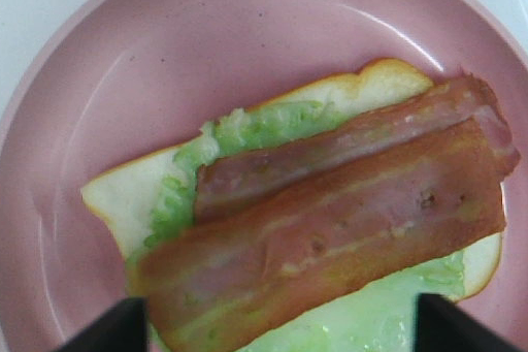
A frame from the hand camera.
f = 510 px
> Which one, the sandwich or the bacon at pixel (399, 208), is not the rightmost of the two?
the sandwich
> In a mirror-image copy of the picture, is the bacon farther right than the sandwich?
no
